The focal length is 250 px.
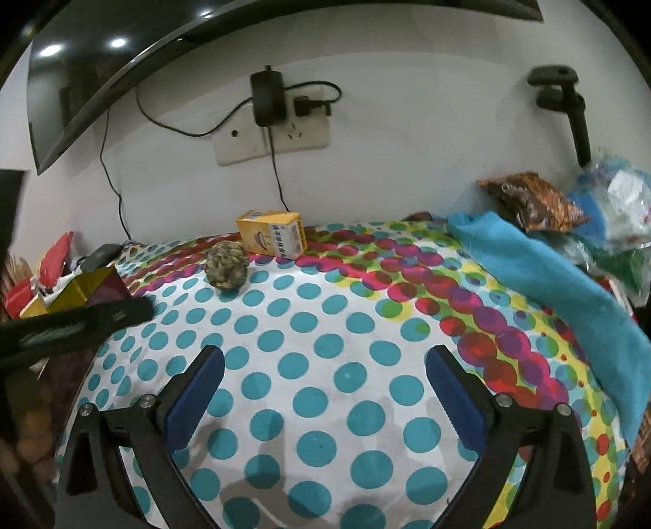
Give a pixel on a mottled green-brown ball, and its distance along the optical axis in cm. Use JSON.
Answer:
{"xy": [227, 266], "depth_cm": 24.8}

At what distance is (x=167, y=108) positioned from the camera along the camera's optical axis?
0.903ft

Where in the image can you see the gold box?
(88,287)

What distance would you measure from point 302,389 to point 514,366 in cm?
16.4

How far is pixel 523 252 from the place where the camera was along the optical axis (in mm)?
181

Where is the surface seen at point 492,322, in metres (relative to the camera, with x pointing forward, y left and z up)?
(0.181, -0.146, -0.039)

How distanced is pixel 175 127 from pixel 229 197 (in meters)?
0.160

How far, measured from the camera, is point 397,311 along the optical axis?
21.2cm

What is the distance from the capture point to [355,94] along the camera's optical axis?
255 mm

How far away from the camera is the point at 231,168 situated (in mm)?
337

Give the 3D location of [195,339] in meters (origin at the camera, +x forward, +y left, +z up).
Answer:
(0.217, 0.127, -0.062)

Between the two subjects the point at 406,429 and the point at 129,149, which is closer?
the point at 406,429

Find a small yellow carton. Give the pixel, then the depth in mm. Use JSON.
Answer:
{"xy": [271, 237], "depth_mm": 297}

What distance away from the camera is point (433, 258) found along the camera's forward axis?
267 mm

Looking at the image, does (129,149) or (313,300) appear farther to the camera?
(129,149)

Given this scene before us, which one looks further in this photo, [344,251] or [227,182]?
[227,182]

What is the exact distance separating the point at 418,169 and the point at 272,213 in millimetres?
206

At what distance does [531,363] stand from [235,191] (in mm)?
427

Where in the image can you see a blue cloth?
(549, 280)

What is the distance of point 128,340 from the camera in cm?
22.4

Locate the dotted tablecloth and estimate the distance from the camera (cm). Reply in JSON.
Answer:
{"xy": [326, 346], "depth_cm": 19.5}

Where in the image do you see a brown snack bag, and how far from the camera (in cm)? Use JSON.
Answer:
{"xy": [533, 201], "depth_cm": 20.4}

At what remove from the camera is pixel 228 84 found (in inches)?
10.03
